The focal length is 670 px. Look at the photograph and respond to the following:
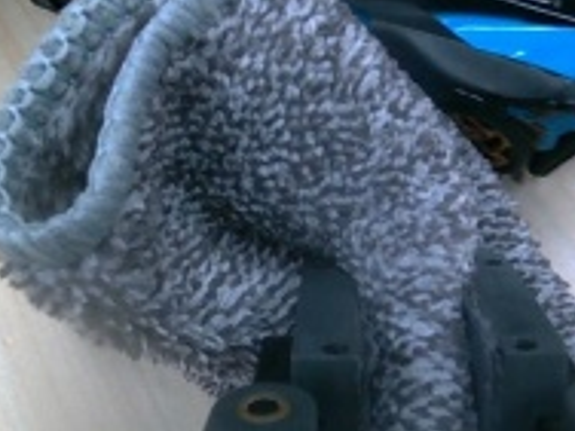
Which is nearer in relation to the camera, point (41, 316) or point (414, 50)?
point (414, 50)

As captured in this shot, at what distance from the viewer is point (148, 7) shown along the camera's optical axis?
3.54 inches

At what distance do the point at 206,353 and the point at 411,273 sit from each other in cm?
3.0

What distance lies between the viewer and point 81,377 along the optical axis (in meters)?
0.131

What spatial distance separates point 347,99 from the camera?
0.295 ft

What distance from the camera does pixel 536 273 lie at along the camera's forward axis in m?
0.091

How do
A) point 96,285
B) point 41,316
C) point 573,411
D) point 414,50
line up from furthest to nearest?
point 41,316, point 414,50, point 96,285, point 573,411

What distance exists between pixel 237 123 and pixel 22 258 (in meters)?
0.032

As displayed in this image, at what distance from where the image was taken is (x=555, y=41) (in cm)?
10.9

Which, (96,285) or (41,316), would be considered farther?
(41,316)

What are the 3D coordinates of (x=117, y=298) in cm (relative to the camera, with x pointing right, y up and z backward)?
(-2.2, -1.1, -8.9)

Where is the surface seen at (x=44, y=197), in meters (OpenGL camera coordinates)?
(-0.033, 0.002, -0.094)

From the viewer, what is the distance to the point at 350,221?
0.091 meters

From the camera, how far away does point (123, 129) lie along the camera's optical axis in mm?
85

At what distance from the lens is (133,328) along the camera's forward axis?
91 mm

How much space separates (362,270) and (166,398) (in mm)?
56

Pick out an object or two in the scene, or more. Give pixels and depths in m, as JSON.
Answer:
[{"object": "grey cloth", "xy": [310, 184], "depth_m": 0.091}]
